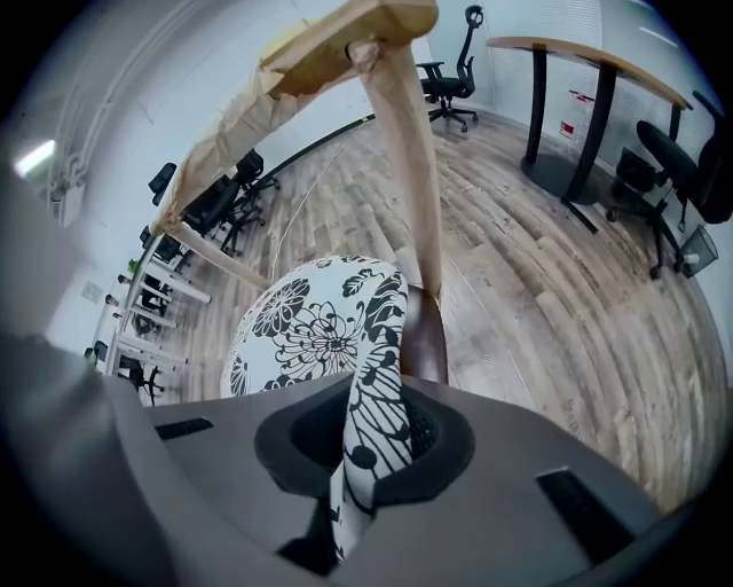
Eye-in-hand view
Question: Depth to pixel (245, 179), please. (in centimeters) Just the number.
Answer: 171.7

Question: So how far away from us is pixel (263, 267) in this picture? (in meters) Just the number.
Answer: 1.185

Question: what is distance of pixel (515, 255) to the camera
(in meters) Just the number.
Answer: 0.570

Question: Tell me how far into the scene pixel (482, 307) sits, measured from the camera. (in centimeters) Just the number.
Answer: 55.0

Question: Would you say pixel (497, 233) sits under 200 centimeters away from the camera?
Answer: Yes.

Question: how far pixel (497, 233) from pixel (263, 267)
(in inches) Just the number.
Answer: 57.1

